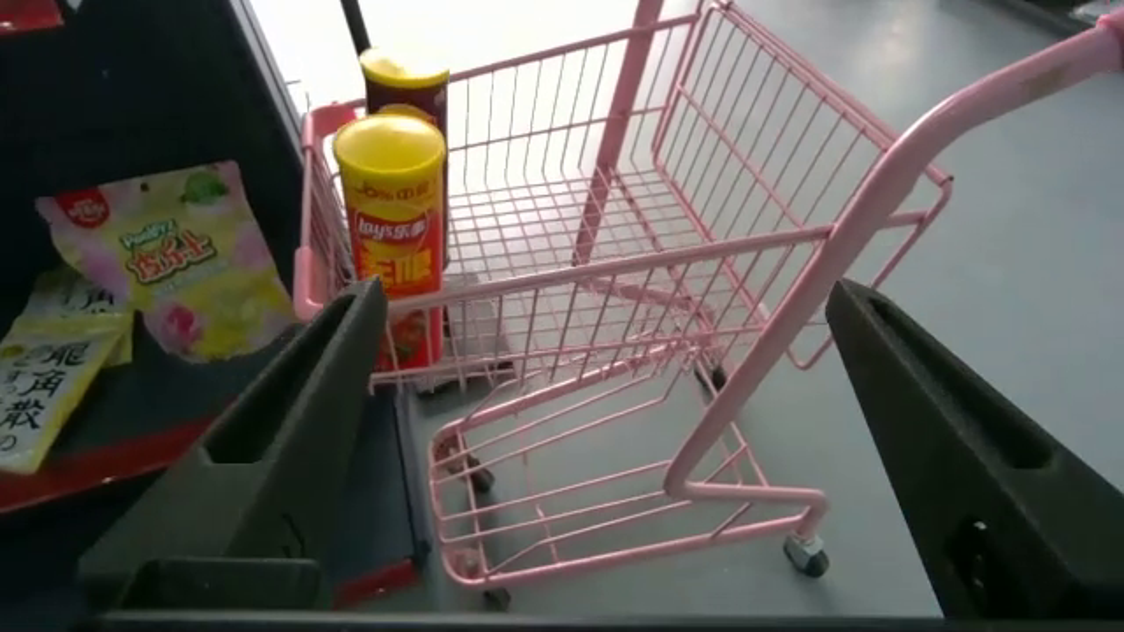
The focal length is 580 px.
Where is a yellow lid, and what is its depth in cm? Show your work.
Location: (399, 71)
Opposite edges: (360, 61), (447, 81)
Size in the image = √((447 - 360)² + (81 - 61)²) = 89 px
True size ≈ 6.6 cm
Distance from the camera = focal length · true size / size in the image = 580 · 6.6 / 89 = 43.0 cm
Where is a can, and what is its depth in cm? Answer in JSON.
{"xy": [389, 146], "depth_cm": 34.9}
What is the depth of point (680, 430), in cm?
114.0
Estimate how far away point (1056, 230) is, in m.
1.515
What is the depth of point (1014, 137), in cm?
179.1
